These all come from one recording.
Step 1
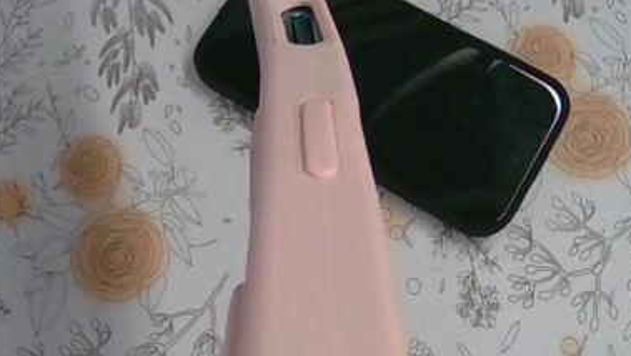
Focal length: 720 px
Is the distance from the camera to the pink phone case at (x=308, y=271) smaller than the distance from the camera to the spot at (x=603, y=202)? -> Yep
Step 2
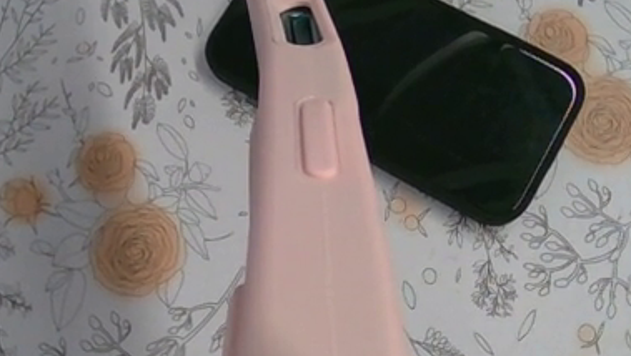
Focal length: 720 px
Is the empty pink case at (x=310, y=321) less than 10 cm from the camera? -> Yep
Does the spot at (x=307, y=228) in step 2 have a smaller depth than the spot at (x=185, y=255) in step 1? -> Yep
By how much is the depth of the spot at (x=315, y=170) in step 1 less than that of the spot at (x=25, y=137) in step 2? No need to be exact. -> 24 cm
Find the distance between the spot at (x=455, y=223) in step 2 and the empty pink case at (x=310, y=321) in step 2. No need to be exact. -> 24 cm
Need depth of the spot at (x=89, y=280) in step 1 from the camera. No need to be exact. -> 29 cm
